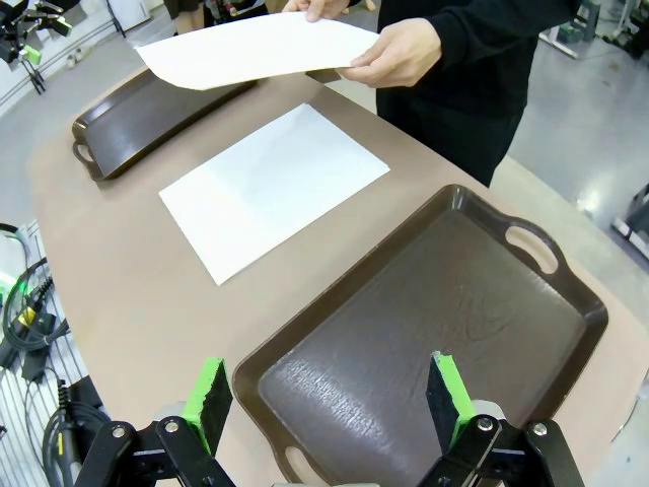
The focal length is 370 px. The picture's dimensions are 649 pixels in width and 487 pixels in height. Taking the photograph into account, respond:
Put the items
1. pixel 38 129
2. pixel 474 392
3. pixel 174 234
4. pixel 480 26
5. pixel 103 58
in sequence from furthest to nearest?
1. pixel 103 58
2. pixel 38 129
3. pixel 174 234
4. pixel 480 26
5. pixel 474 392

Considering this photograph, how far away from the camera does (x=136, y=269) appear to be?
483mm

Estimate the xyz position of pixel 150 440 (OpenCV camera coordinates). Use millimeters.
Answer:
(-50, 53, 86)

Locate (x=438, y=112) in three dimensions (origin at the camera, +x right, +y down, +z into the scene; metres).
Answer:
(0.225, -0.287, 0.675)

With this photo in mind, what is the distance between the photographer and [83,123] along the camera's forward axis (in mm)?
672

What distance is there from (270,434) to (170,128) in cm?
53.1

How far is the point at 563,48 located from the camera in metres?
2.23

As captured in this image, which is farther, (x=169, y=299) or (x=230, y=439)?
(x=169, y=299)

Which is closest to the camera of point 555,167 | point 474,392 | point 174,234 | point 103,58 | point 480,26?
point 474,392

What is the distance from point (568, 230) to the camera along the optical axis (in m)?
1.46

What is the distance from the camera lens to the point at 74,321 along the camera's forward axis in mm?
451

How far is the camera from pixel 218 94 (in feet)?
2.16

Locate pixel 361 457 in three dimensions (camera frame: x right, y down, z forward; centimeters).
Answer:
(3.6, 20.9, 33.9)

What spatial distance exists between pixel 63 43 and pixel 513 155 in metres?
4.50

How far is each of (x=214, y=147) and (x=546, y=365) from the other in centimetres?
59.0

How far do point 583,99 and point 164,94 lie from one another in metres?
2.58

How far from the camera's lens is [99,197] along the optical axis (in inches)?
22.26

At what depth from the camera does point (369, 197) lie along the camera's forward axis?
1.651 feet

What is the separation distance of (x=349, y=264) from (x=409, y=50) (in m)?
0.27

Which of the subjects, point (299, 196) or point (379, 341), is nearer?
point (379, 341)

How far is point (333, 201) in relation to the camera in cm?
50.5

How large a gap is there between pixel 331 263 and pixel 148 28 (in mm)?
3746
